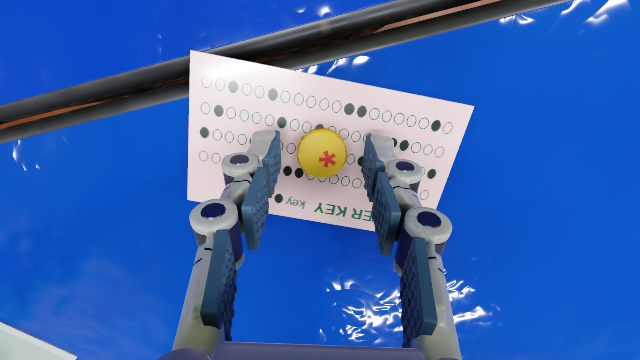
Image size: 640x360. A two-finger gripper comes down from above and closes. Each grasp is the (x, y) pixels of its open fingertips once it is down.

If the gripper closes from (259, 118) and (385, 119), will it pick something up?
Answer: No

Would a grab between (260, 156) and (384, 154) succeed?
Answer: Yes

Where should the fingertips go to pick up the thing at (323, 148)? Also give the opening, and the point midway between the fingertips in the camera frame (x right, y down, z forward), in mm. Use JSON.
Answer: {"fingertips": [[278, 151], [366, 152]], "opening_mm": 49, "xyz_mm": [1, -16, 166]}

